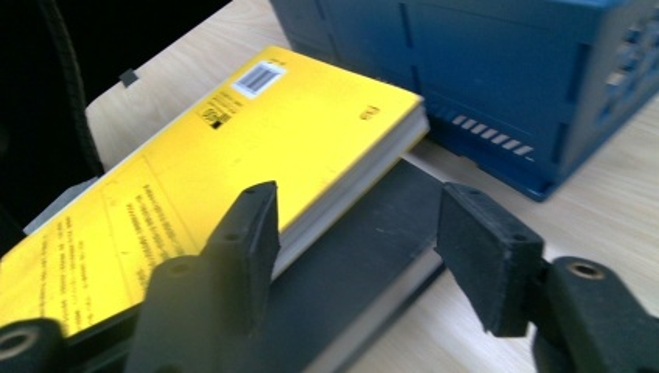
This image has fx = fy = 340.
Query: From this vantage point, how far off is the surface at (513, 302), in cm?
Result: 7.3 cm.
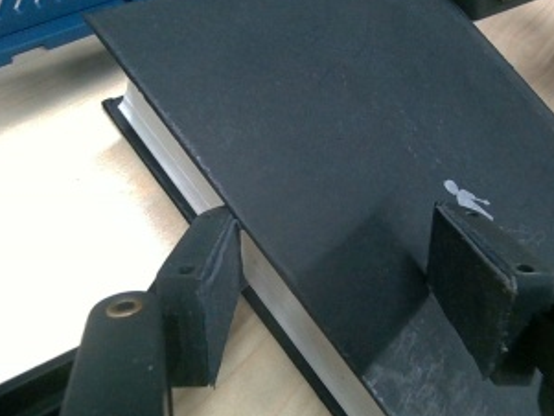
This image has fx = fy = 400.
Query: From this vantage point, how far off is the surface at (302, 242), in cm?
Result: 8.6 cm.
